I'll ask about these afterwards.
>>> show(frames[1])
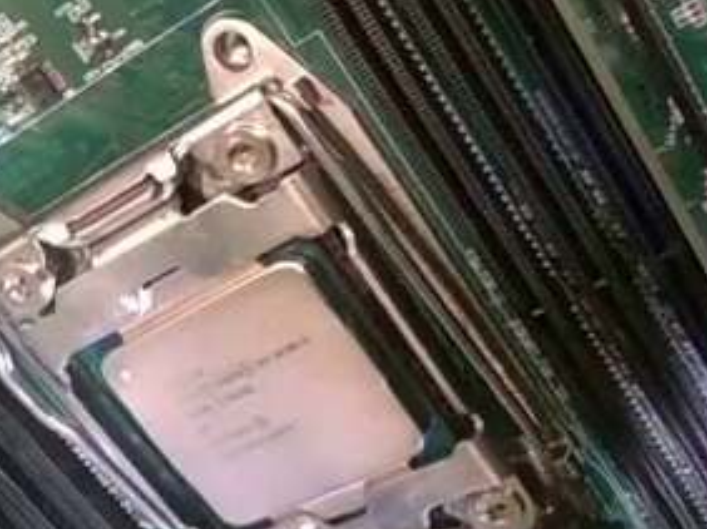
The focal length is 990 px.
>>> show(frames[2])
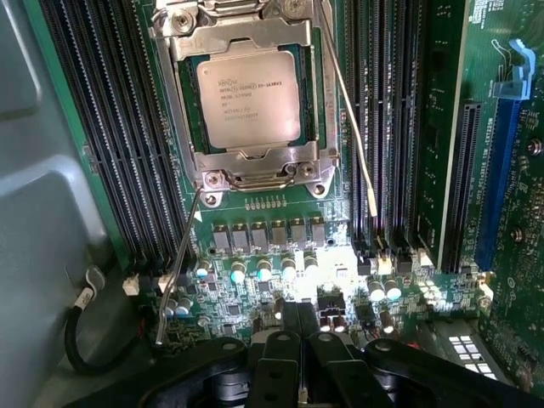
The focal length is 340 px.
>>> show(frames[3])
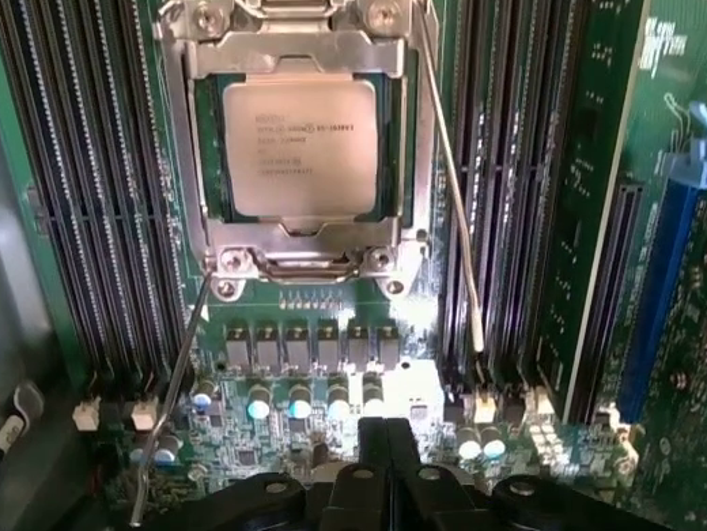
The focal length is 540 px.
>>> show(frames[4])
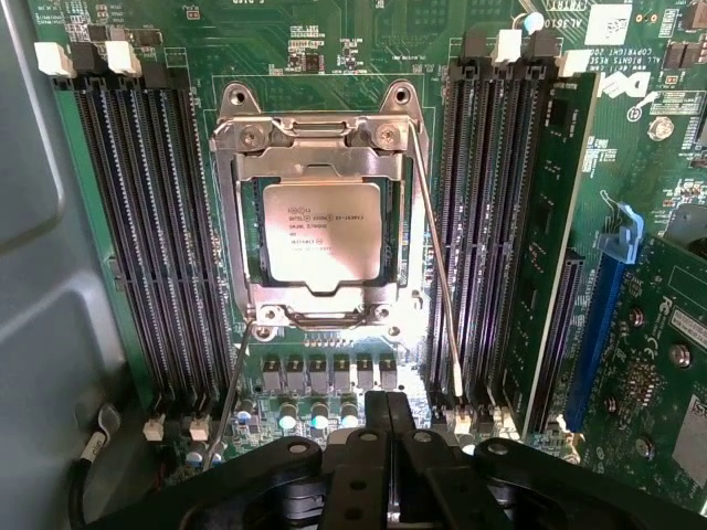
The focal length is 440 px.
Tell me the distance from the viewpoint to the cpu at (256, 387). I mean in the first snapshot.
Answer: 159mm
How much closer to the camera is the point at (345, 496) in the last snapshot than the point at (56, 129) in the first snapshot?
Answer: 78mm
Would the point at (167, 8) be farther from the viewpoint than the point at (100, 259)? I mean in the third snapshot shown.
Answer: no
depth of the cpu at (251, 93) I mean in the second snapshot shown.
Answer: 146mm
